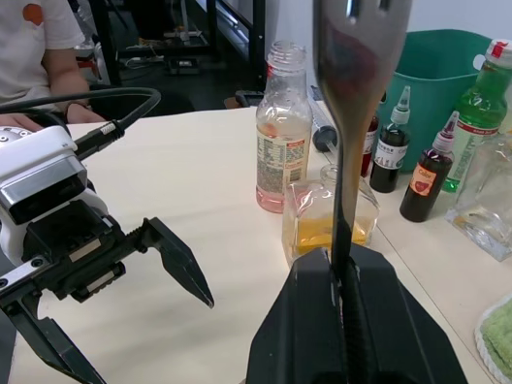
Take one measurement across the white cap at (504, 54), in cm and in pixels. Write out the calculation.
Real span ~ 2.7 cm
Opposite edges: (502, 65), (507, 40)
Apparent span = sqrt((507 - 502)**2 + (65 - 40)**2) = 25 px
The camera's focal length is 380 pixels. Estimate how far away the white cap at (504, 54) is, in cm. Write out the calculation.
Distance = focal length * real span / apparent span = 380 * 2.7 / 25 = 41.0 cm
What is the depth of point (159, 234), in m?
0.247
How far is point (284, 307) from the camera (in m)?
0.069
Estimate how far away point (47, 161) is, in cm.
19.2
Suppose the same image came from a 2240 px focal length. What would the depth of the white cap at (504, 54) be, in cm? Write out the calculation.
Distance = focal length * real span / apparent span = 2240 * 2.7 / 25 = 241.9 cm
